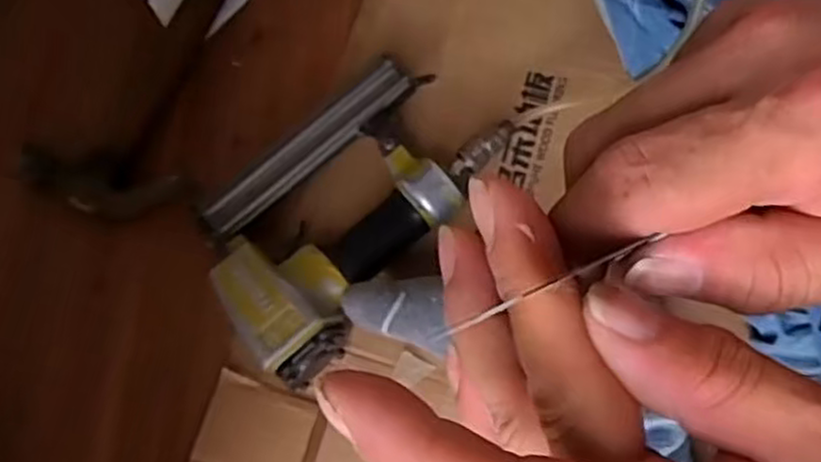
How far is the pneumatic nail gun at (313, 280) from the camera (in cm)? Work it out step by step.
Opposite edges: (434, 75), (233, 327)
True span ≈ 25.5 cm
Span in pixels = √((434 - 233)² + (327 - 75)²) = 322 px
Focal length ≈ 750 px
Depth = focal length × true span / span in pixels = 750 × 25.5 / 322 = 59.4 cm
